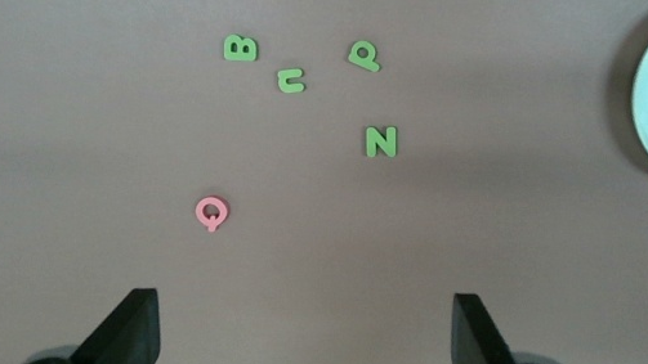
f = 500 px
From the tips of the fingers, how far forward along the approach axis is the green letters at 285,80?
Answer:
34.6 cm.
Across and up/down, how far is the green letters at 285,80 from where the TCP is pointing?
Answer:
Left by 4.3 cm, up by 8.1 cm.
